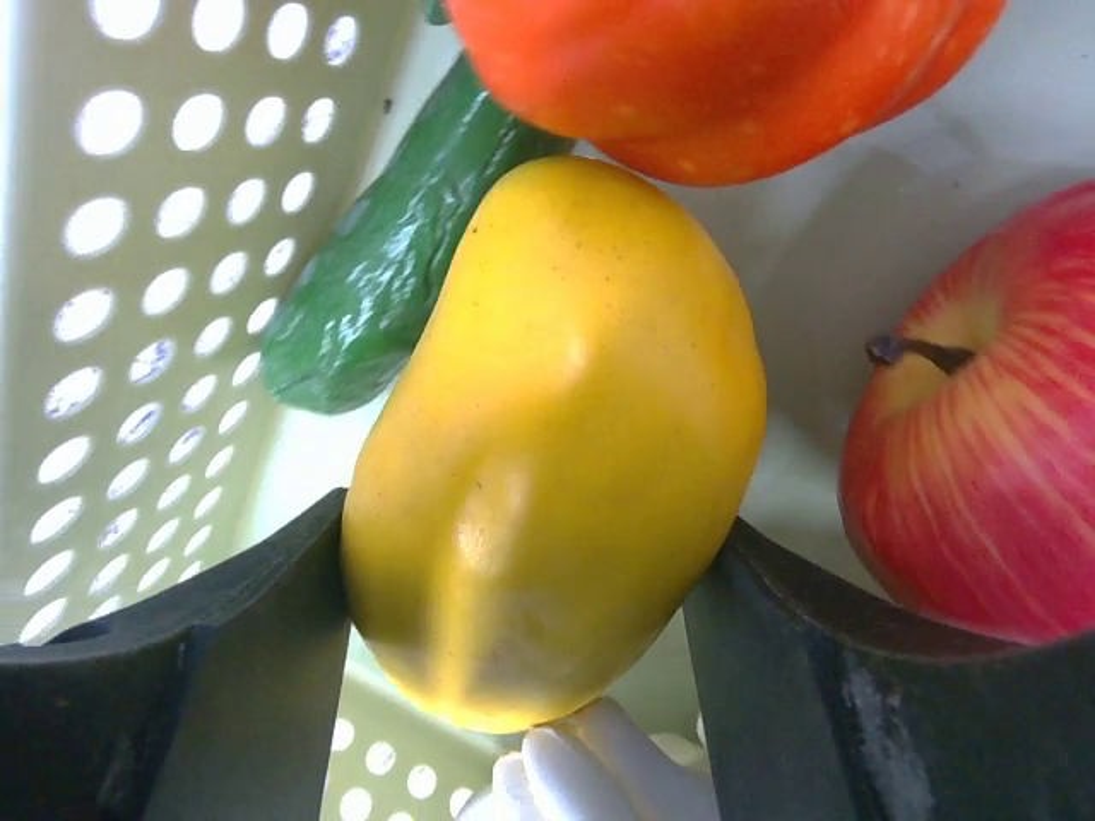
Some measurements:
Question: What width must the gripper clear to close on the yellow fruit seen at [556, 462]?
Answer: 0.055 metres

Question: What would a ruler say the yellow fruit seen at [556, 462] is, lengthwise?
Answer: 0.089 metres

